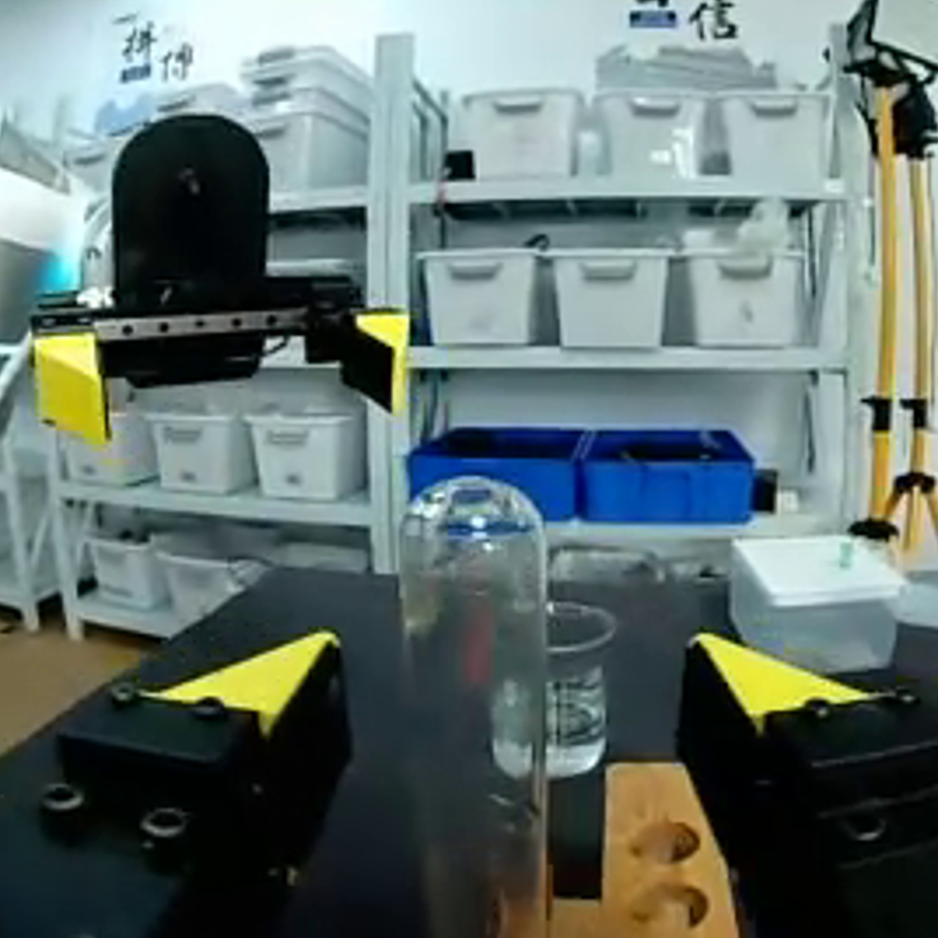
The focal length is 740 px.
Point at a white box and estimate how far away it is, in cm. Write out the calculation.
Pixel: (610, 288)
Endpoints: (558, 299), (663, 299)
Size in pixels = 663 - 558 = 105 px
True size ≈ 24.5 cm
Distance = focal length * true size / size in pixels = 740 * 24.5 / 105 = 172.7 cm
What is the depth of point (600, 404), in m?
2.33
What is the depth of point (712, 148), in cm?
181.1
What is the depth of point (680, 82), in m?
2.22
